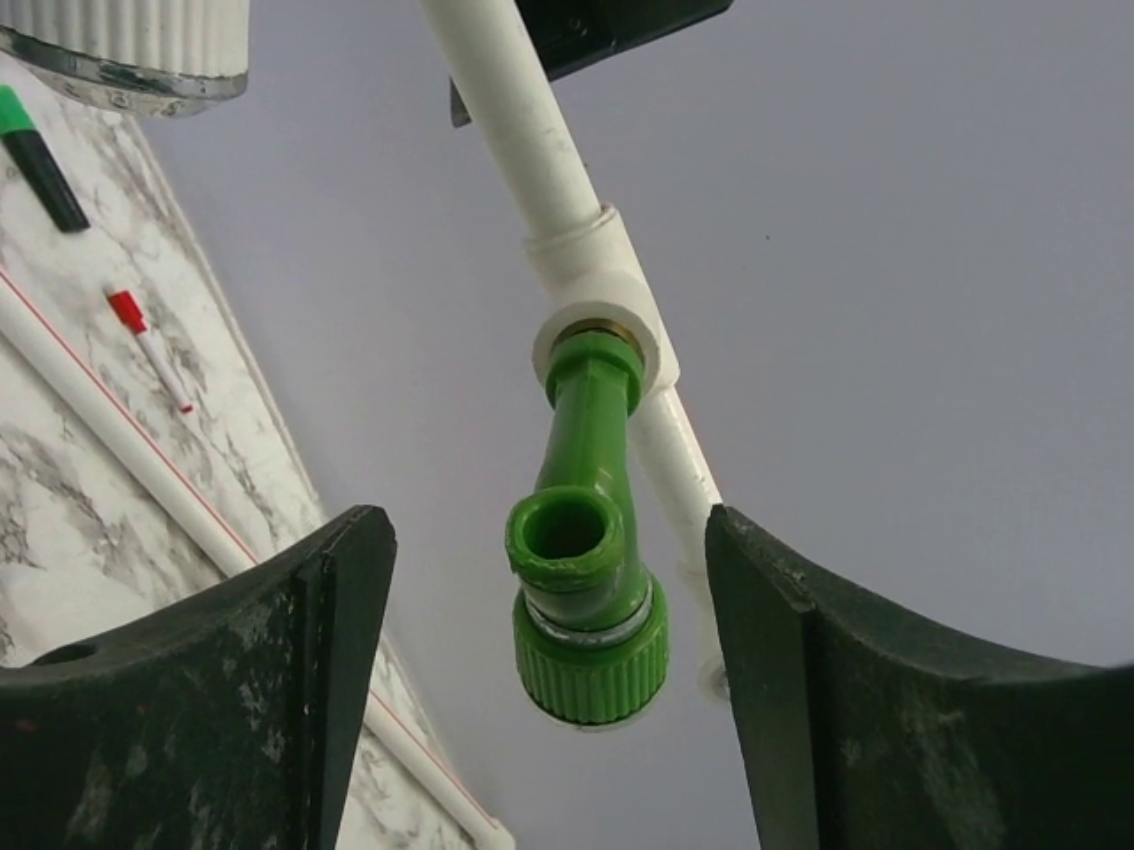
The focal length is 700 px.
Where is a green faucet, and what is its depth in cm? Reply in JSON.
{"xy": [589, 611], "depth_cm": 13.3}
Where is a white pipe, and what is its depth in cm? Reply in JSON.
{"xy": [25, 326], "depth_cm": 44.1}
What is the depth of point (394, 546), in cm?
15.2
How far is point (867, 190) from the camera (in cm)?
56.2
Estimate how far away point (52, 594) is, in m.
0.411
